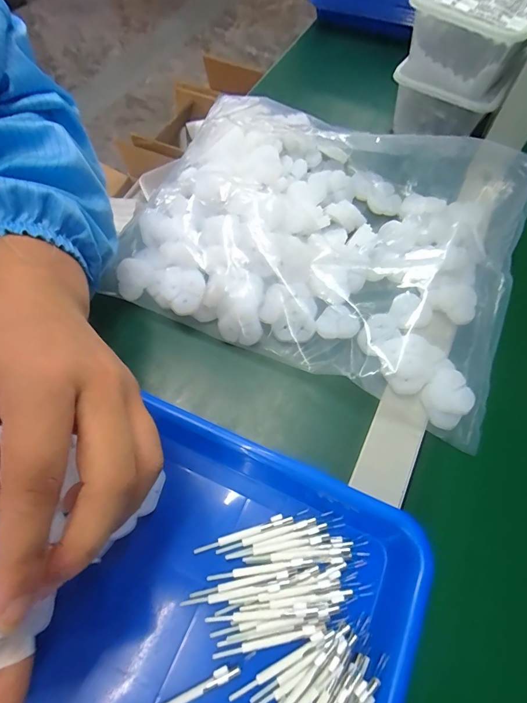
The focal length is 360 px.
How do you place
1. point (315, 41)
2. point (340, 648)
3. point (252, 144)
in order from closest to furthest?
point (340, 648)
point (252, 144)
point (315, 41)

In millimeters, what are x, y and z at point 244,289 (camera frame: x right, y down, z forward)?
(-16, -49, 300)

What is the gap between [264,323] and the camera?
12.53 inches

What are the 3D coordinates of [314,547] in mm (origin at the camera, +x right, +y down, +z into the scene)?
(34, 131, 234)

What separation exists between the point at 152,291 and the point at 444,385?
0.26m

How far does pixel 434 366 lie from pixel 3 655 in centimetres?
31.1

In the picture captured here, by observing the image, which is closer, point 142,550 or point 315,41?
point 142,550

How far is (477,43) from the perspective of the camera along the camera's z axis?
35.4cm

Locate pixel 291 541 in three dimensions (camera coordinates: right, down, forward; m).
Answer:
(0.019, 0.129, 0.237)

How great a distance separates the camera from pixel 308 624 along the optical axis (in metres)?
0.21

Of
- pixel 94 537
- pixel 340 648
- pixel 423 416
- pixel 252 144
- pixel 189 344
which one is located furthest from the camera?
pixel 252 144

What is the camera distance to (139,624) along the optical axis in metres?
0.22

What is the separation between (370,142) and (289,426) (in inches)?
10.49

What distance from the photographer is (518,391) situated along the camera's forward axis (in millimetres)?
768

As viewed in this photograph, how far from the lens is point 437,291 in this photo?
1.118 ft

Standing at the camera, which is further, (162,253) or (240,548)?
(162,253)

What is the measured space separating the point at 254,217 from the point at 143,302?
4.88 inches

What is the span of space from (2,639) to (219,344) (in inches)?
9.11

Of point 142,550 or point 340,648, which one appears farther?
point 142,550

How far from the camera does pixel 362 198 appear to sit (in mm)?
403

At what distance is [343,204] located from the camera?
1.200 ft

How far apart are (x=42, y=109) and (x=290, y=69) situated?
1.644ft

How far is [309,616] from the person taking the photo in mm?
214
